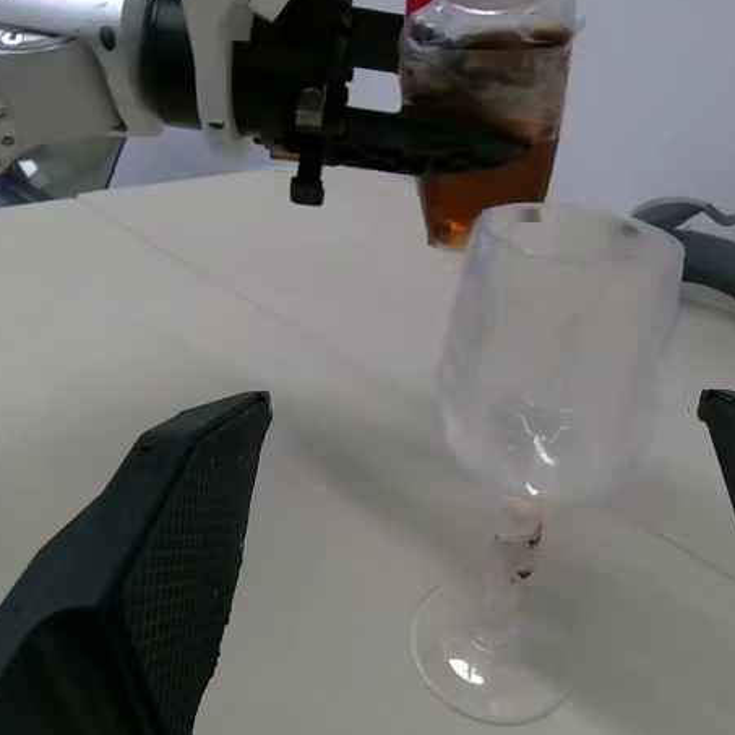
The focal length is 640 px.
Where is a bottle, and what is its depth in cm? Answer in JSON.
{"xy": [485, 86], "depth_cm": 21.5}
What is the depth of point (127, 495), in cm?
6.7
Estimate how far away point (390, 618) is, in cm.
25.6
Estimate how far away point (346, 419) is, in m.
0.372
